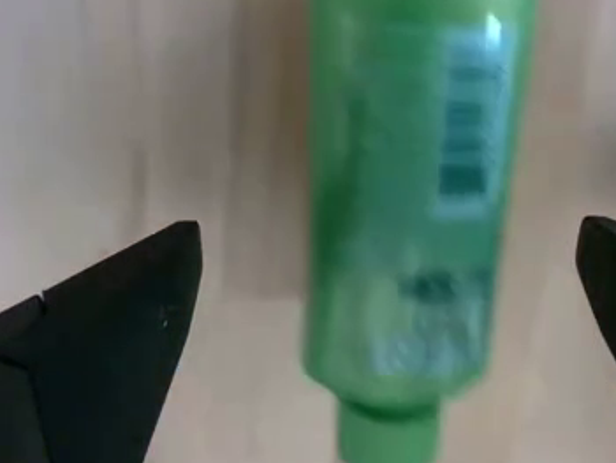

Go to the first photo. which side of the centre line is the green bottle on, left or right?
right
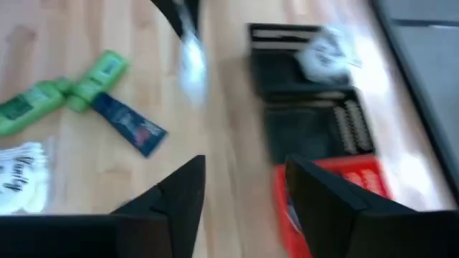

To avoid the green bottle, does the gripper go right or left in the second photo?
right
